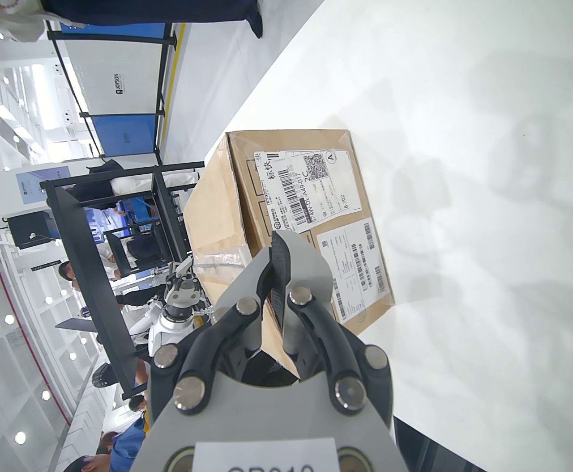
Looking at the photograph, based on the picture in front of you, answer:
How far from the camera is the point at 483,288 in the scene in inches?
7.54

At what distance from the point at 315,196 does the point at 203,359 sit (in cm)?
18.9

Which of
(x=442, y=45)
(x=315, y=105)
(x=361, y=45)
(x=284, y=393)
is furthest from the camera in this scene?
(x=315, y=105)

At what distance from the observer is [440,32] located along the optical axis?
0.16 meters

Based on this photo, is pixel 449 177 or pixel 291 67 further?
pixel 291 67

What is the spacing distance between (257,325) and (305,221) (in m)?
0.15

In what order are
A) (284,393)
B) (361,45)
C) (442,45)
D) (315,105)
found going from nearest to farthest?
1. (284,393)
2. (442,45)
3. (361,45)
4. (315,105)

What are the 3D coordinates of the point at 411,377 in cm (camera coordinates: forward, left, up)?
(28.1, -17.7, -19.5)

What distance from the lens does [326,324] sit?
0.236 feet

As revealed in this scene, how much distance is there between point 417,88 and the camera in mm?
193

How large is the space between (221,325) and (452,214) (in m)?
0.23

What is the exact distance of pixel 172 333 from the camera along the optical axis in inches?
19.34

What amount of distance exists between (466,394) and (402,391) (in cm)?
9.3

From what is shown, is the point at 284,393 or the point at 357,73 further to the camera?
the point at 357,73

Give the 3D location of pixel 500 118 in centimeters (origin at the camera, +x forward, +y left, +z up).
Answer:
(15.2, -17.2, 9.1)

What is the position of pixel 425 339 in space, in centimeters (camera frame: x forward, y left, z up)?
(25.3, -17.5, -12.8)

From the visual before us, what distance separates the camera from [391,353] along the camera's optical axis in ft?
0.98

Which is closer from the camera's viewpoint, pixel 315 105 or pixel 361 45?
pixel 361 45

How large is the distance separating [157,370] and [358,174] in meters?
0.27

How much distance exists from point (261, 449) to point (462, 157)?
242mm

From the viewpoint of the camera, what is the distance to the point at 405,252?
0.25 meters

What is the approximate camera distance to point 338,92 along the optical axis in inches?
10.38

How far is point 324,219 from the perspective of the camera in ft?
0.75
